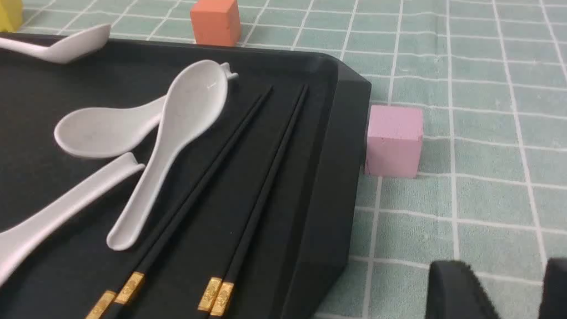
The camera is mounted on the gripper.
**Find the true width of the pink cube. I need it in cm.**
3.4 centimetres.

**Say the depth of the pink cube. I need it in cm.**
31.7 centimetres.

